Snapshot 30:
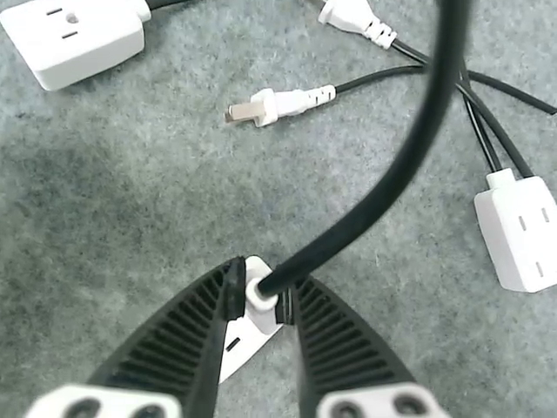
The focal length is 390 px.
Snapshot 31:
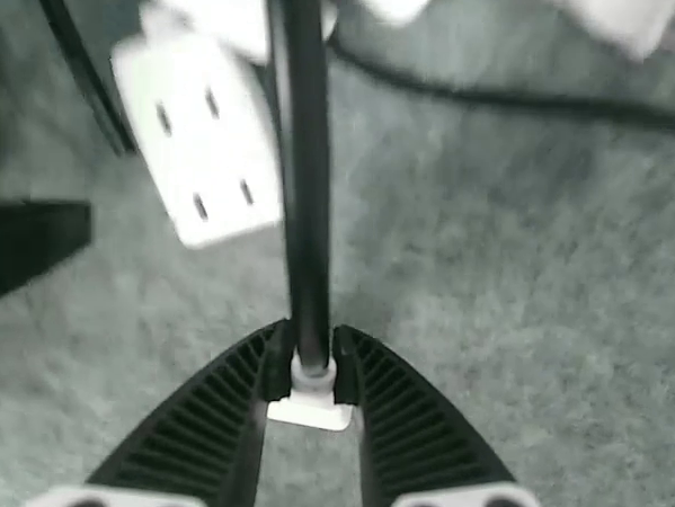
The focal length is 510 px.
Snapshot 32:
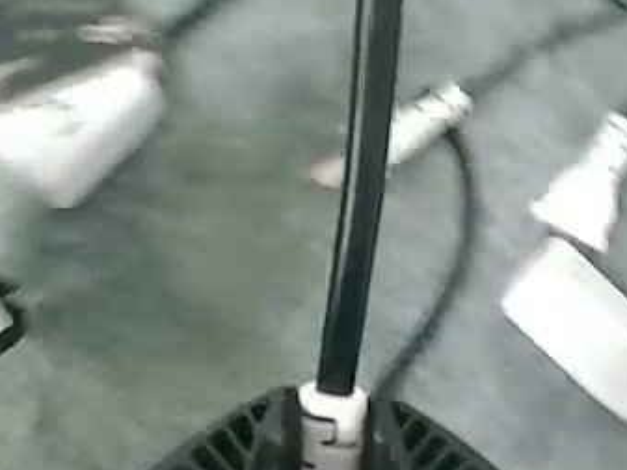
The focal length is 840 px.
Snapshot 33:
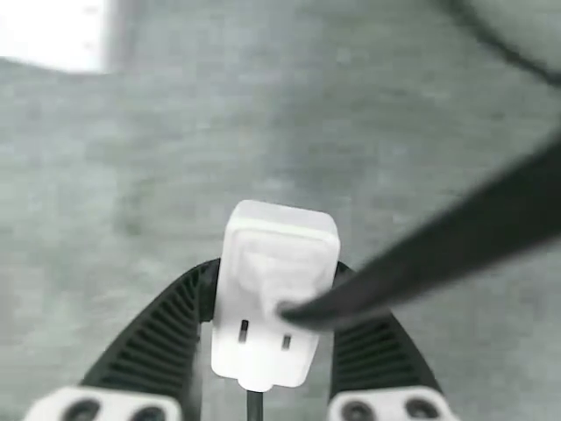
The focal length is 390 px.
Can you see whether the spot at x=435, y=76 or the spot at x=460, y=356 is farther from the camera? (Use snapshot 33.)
the spot at x=460, y=356
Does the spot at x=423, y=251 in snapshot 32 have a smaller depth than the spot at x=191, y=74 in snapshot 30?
no
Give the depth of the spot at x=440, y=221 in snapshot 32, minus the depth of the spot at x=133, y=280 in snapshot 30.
9.2 cm
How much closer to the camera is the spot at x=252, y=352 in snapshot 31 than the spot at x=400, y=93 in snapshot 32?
15.8 cm
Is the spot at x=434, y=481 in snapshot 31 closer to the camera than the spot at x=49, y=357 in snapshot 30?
yes
